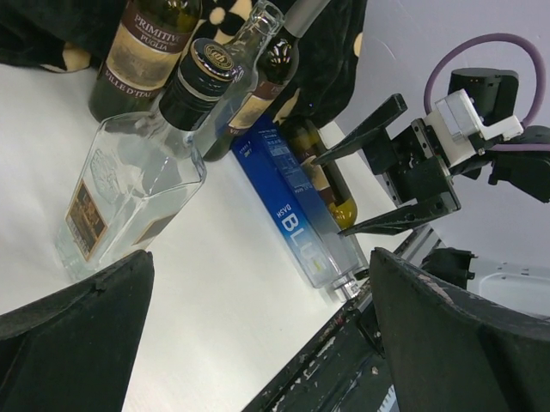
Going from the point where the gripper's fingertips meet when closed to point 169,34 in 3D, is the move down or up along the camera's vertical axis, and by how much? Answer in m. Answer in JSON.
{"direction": "up", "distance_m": 0.193}

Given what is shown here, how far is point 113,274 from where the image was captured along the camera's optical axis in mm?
107

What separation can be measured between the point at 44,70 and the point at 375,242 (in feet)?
1.97

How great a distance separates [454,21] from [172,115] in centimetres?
71.3

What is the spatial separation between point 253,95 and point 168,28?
4.76 inches

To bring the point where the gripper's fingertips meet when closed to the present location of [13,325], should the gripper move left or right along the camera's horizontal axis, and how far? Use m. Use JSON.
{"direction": "left", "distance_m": 0.046}

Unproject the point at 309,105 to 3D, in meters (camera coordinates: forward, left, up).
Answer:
(0.619, -0.057, 0.167)

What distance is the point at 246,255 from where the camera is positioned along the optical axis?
510 mm

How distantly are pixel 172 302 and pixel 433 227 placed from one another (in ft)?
2.20

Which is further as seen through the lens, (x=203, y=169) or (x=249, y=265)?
(x=249, y=265)

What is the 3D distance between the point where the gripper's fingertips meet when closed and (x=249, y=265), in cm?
36.2

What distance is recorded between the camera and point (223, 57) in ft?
0.66

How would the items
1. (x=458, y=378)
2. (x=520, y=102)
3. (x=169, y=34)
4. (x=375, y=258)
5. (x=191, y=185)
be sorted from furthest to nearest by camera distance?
1. (x=520, y=102)
2. (x=169, y=34)
3. (x=191, y=185)
4. (x=375, y=258)
5. (x=458, y=378)

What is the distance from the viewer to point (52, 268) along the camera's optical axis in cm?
35.8

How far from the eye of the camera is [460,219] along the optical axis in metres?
0.83

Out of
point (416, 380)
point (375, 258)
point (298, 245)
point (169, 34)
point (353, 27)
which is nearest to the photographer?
point (416, 380)

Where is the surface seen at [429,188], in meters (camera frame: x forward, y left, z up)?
(0.397, -0.163, 0.019)

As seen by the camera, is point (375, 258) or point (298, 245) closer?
point (375, 258)

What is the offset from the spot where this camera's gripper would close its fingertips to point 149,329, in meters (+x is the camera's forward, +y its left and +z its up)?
(0.236, 0.126, -0.110)

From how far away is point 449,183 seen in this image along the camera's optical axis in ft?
1.24

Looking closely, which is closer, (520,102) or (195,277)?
(195,277)

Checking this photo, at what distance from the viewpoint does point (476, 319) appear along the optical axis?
78mm

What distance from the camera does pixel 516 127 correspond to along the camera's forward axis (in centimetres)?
33.8

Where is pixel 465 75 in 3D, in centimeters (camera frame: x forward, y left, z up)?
(40.8, -20.7, 14.2)

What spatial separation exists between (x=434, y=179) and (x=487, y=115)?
0.10 metres

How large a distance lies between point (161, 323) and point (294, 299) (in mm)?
198

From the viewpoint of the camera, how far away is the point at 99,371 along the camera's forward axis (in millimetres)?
97
